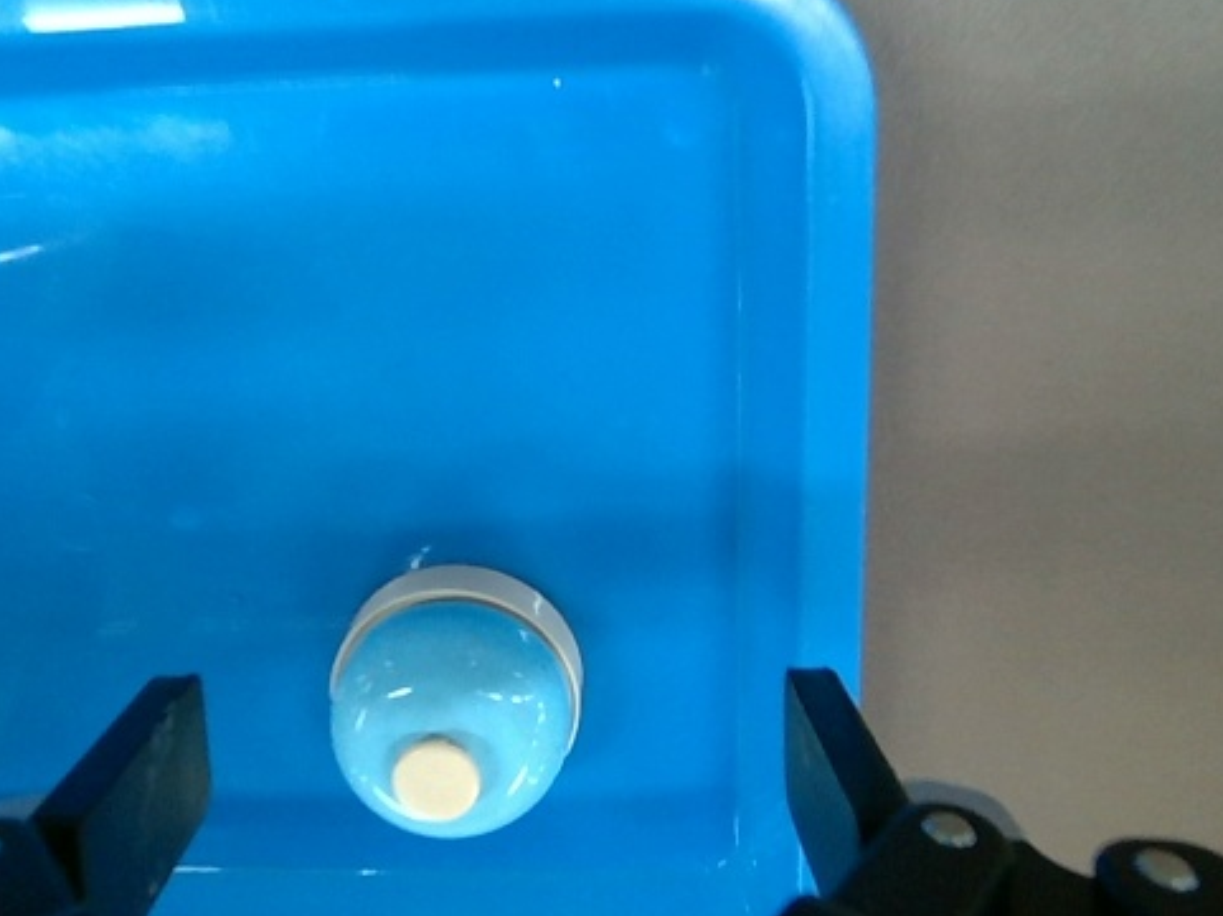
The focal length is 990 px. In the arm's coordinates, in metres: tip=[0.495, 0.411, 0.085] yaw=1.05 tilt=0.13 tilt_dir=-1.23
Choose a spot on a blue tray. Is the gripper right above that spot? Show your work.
Blue tray: at (257, 287)
Going straight down, the gripper lands at: (540, 496)
Gap right in the picture ≈ -0.068 m
Gap up in the picture ≈ 0.053 m
Picture right, in the arm's axes = (cos(yaw), sin(yaw)) = (cos(1.05), sin(1.05)) = (0.498, 0.867)
Picture up, in the arm's axes = (-sin(yaw), cos(yaw)) = (-0.867, 0.498)
Move = gap right · picture right + gap up · picture up = -0.068 · (0.498, 0.867) + 0.053 · (-0.867, 0.498) = (-0.080, -0.033) m
New position = tip + move = (0.495, 0.411) + (-0.080, -0.033) = (0.415, 0.378) m
Length of the move = √((-0.080)² + (-0.033)²) = 0.087 m
Lined up (within 0.02 m)? 0.087 ≥ 0.02, so no
